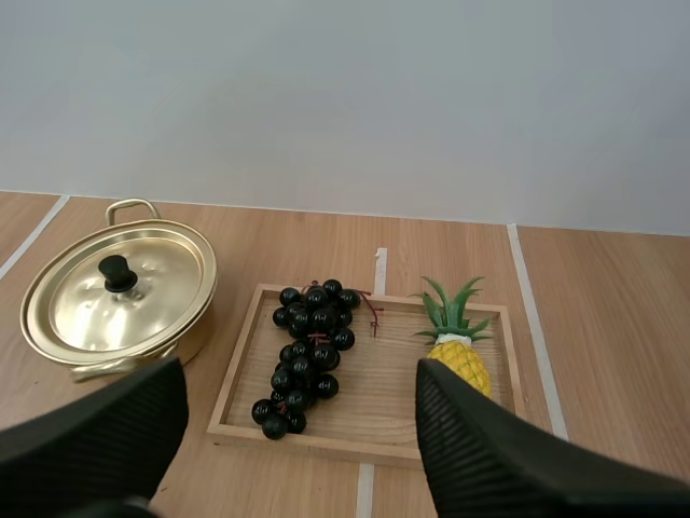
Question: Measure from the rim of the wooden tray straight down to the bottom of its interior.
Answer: Approx. 0.016 meters.

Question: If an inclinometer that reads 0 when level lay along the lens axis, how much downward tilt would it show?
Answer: Approx. 47°.

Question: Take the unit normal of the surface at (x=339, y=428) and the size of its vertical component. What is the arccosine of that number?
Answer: Approx. 1°.

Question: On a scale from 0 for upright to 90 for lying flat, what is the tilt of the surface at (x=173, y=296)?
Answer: Approx. 84°.

